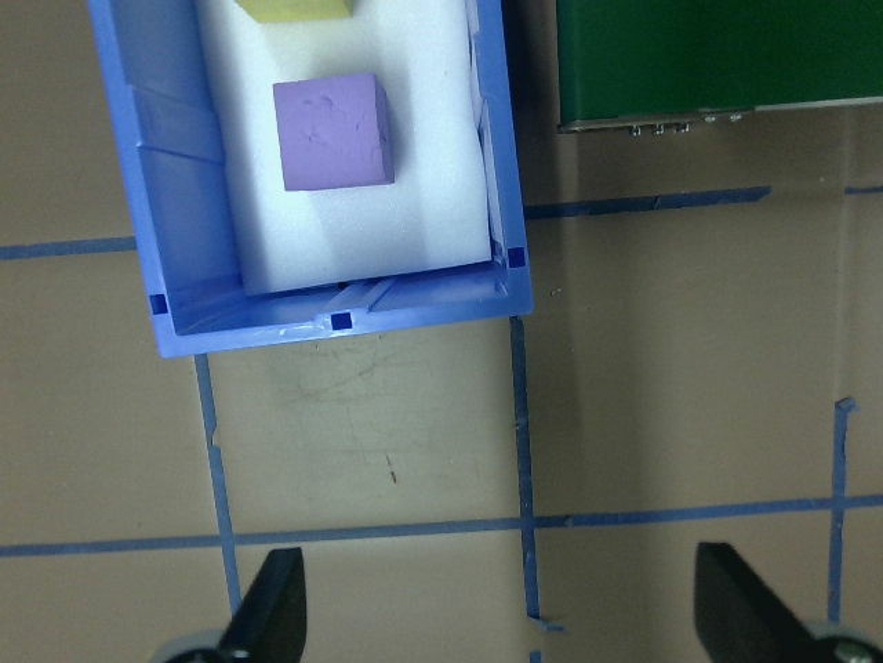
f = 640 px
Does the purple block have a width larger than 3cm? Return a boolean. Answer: True
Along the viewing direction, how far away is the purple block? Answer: 37.5cm.
